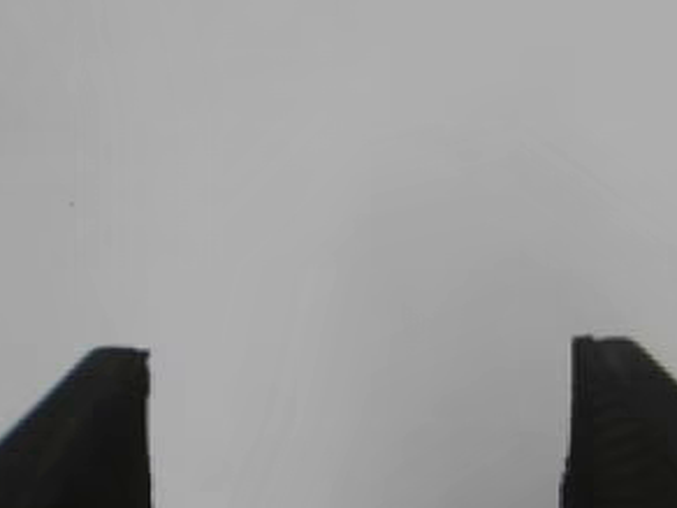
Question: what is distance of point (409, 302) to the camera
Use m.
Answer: The z-distance from the camera to point (409, 302) is 0.402 m.

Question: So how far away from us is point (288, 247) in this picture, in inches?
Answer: The camera sees point (288, 247) at a depth of 16.4 in.

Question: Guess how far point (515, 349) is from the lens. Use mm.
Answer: In camera coordinates, point (515, 349) has a depth of 392 mm.

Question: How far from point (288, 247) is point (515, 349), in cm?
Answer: The actual distance between point (515, 349) and point (288, 247) is close to 9.0 cm.

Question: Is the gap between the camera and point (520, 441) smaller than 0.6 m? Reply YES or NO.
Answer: YES

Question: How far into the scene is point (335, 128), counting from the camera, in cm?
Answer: The distance between the lens and point (335, 128) is 44.6 cm.

